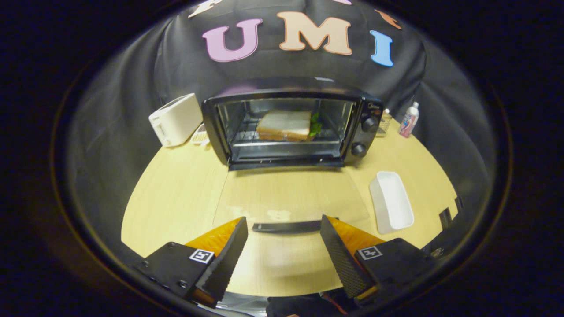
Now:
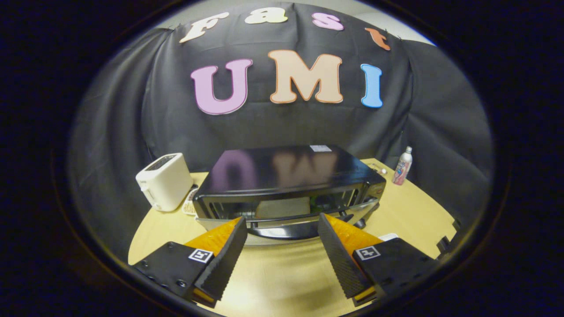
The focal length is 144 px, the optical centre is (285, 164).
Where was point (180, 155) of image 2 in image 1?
[192, 94]
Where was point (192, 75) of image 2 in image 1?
[203, 35]
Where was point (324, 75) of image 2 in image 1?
[332, 32]
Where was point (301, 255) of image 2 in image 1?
[297, 174]
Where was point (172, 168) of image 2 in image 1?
[184, 104]
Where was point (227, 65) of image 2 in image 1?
[238, 24]
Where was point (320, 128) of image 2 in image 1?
[329, 75]
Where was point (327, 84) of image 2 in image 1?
[336, 39]
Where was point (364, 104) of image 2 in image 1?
[373, 60]
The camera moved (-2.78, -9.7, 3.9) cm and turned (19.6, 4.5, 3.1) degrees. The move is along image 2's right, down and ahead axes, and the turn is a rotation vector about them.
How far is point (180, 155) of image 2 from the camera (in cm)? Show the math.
In image 1: (192, 94)
Lens distortion: too large to triangulate
Depth: about 45.5 cm
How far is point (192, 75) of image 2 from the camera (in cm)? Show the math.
In image 1: (203, 35)
Lens distortion: too large to triangulate
Depth: about 44.8 cm
